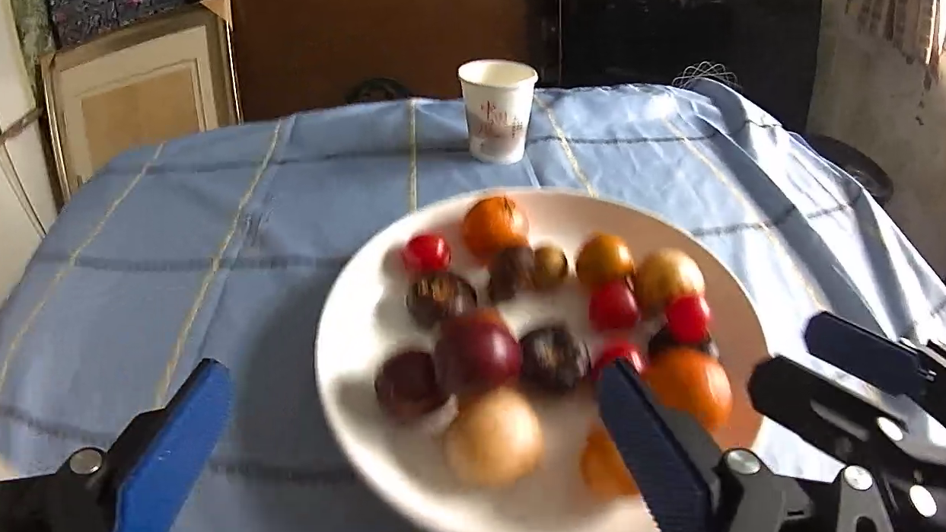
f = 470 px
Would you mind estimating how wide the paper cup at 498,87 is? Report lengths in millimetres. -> About 59mm
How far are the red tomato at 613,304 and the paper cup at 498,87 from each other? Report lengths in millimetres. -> About 220mm
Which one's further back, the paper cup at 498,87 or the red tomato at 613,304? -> The paper cup
